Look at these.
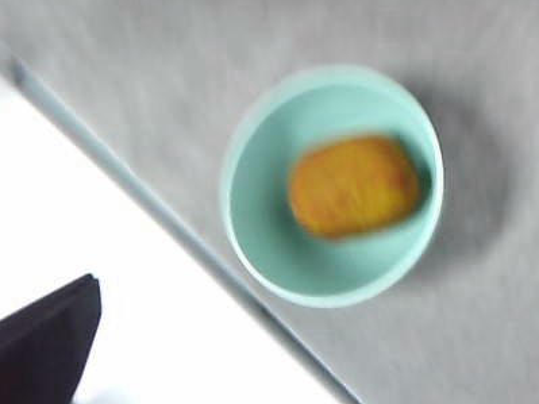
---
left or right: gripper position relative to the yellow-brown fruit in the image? Left.
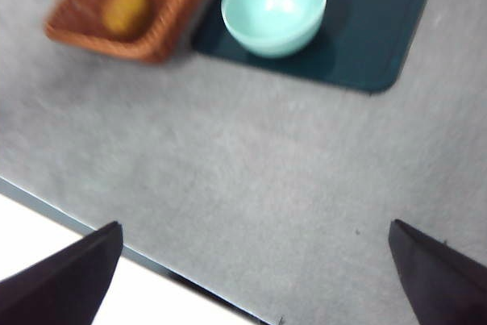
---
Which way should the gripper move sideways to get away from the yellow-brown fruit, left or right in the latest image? Right.
